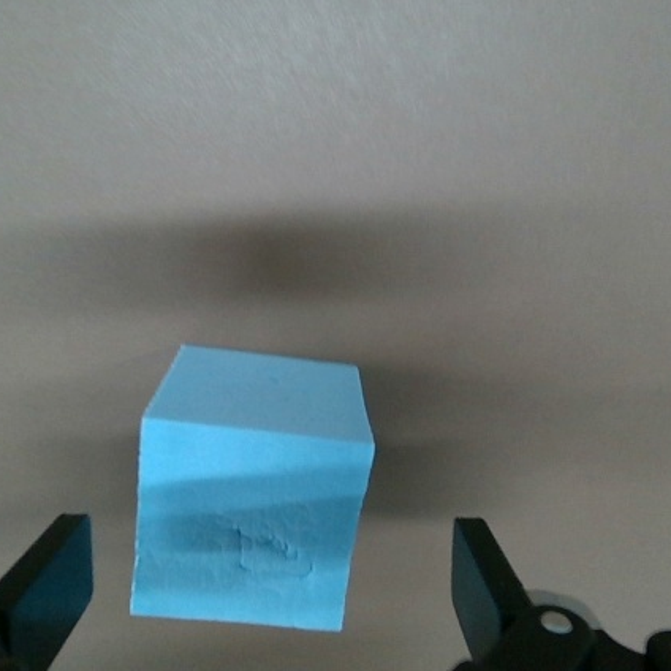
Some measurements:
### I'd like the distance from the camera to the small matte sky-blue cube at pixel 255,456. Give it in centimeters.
Approximately 14.7 centimeters.

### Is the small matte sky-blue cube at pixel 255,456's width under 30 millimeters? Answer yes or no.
No.

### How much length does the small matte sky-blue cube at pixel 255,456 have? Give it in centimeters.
Approximately 7.9 centimeters.

